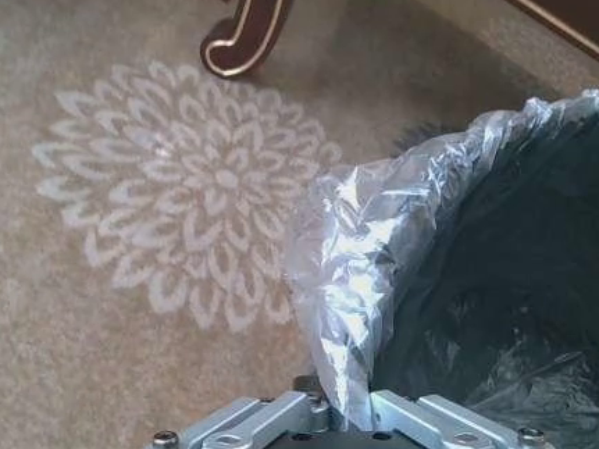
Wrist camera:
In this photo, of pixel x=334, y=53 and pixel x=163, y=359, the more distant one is pixel x=334, y=53.
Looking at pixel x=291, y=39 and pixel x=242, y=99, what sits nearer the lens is pixel x=242, y=99.
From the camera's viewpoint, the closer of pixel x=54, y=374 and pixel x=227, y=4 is pixel x=54, y=374.
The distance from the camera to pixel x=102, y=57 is 76.4 centimeters.
